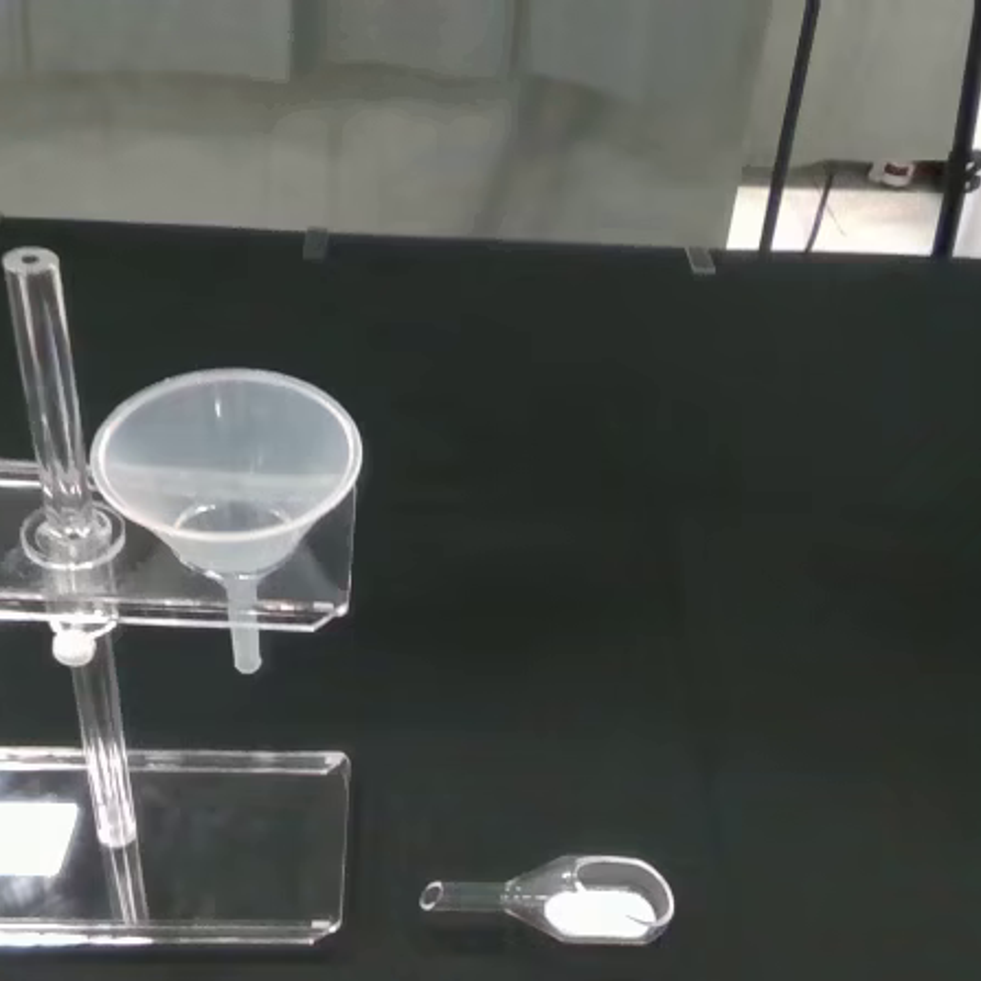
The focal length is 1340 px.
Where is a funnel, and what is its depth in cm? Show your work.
Pixel: (224, 472)
Edges: (172, 550), (347, 413)
Span in the image = √((347 − 172)² + (550 − 413)²) = 222 px
Actual span ≈ 7.7 cm
Depth = focal length × actual span ÷ span in the image = 1340 × 7.7 ÷ 222 = 46.5 cm
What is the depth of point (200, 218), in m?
1.219
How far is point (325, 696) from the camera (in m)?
0.662
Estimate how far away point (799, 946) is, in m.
0.569
